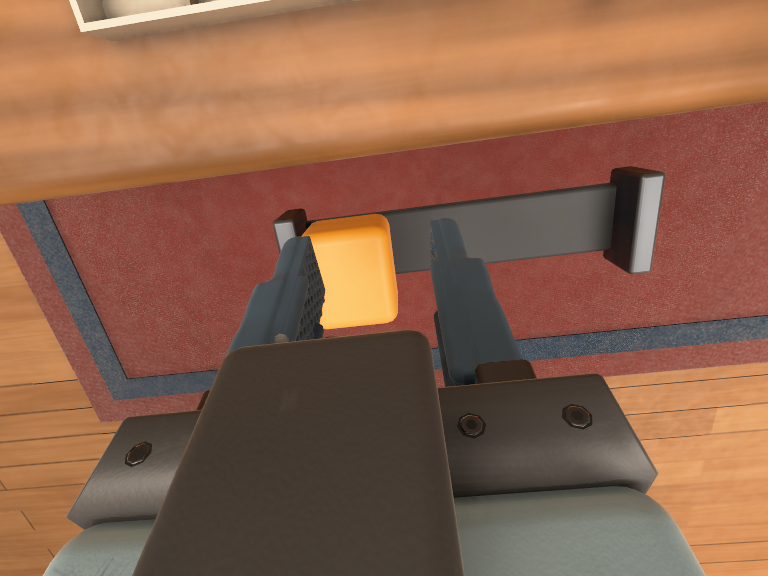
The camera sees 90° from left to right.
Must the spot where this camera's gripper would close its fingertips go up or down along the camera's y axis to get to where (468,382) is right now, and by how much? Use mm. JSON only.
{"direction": "down", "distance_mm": 35}

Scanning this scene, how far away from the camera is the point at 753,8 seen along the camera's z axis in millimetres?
243

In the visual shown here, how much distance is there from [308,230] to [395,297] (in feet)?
0.223

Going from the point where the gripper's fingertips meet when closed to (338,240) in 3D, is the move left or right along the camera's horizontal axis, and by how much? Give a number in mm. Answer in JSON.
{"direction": "left", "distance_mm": 22}

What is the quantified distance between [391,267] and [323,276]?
0.136 ft

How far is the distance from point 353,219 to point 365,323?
0.067m

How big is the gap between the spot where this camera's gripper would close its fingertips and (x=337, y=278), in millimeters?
79

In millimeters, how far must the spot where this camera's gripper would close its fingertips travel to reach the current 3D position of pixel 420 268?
149

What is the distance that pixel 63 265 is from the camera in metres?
1.137

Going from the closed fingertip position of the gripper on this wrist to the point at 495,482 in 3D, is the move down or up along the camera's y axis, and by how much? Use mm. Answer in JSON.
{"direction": "down", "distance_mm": 42}

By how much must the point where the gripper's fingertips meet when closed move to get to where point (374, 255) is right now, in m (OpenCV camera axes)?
(-0.002, -0.006, 0.068)

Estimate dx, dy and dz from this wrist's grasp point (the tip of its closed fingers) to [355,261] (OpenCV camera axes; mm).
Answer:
(-13, -3, 70)

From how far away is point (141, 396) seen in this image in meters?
1.319

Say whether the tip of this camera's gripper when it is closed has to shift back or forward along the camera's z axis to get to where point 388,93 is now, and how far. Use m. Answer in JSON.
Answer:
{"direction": "forward", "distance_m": 0.109}

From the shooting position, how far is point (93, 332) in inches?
48.20

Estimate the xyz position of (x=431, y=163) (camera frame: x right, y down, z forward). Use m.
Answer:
(0.124, -0.326, 1.008)

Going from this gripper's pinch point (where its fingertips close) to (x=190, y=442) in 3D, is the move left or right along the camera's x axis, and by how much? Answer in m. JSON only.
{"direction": "left", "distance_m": 0.019}

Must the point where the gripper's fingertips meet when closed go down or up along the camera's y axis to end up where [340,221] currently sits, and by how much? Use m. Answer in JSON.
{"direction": "up", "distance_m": 0.030}

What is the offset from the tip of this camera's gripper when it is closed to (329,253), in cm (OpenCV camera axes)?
(-2.8, -0.8, 6.9)

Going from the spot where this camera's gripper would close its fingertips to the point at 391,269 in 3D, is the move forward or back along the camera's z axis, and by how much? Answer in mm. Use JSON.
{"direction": "forward", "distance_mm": 77}
